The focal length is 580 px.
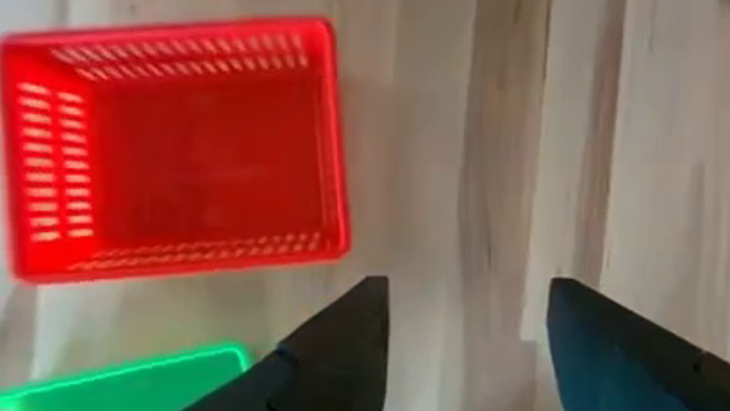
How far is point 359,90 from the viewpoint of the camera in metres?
0.324

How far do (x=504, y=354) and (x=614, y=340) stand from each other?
261mm

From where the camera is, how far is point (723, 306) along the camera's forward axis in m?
0.320

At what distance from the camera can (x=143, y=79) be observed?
0.320 metres

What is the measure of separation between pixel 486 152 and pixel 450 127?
0.025 m

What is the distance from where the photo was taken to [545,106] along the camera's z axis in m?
0.319

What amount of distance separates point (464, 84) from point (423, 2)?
0.166ft

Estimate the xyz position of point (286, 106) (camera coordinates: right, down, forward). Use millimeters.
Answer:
(-42, -55, 326)

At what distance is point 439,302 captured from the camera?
0.324 meters

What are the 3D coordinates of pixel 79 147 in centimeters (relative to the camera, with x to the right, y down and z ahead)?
(-14.8, -3.0, 31.9)

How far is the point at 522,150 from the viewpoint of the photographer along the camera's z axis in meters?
0.320

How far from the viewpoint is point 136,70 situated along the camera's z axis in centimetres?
30.9

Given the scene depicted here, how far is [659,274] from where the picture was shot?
32.0 cm

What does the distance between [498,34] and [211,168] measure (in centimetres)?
17.6

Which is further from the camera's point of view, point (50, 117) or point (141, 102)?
point (141, 102)
